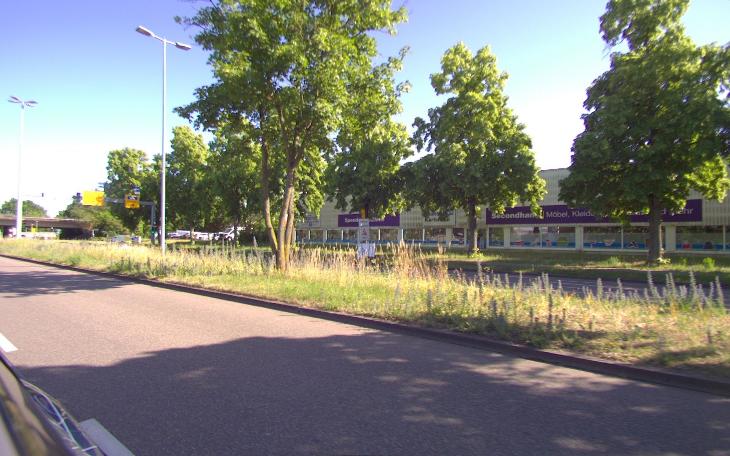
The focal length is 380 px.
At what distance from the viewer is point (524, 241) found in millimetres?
33101

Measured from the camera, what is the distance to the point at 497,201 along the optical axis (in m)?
30.5

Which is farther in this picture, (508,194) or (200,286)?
(508,194)

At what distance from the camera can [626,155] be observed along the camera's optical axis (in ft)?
65.3

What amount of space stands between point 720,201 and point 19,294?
3640 centimetres

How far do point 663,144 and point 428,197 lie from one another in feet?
49.0

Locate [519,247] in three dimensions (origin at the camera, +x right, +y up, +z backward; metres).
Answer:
(14.09, -1.83, -33.46)

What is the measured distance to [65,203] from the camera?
139 ft

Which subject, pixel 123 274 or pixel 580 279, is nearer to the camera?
pixel 123 274

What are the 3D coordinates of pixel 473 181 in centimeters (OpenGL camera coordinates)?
(682, 265, -2276)

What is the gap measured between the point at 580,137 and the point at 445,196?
9.57m

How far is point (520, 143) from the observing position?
954 inches

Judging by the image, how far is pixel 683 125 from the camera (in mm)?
17120

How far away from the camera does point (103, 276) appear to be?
13418 millimetres

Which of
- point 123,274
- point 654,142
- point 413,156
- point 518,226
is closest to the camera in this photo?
point 123,274

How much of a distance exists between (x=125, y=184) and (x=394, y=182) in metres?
52.2

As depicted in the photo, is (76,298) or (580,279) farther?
(580,279)

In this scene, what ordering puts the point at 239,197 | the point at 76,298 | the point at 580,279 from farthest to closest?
1. the point at 239,197
2. the point at 580,279
3. the point at 76,298

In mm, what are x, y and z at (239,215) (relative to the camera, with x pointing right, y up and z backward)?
(-14272, 1271, -45081)

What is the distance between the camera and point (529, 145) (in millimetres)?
23898

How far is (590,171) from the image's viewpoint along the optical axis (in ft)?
64.6

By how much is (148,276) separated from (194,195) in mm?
40768

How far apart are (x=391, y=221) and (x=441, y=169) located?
56.4 feet
